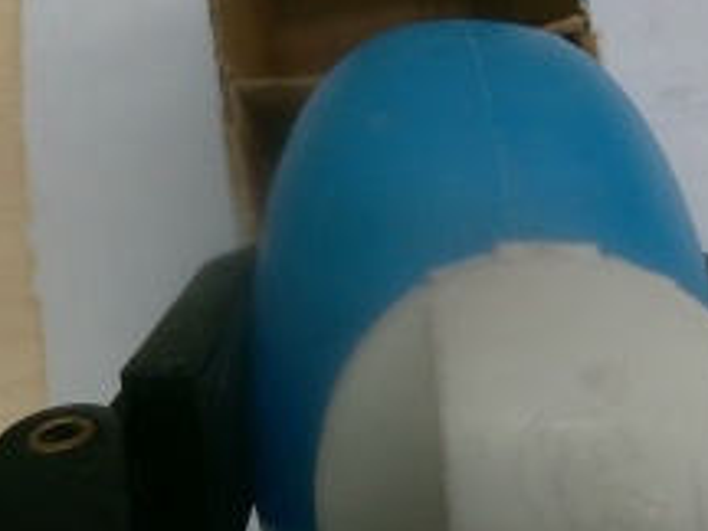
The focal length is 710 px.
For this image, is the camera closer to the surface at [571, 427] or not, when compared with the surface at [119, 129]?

yes

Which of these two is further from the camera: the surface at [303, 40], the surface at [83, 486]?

the surface at [303, 40]

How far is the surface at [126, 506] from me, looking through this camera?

6.2 cm

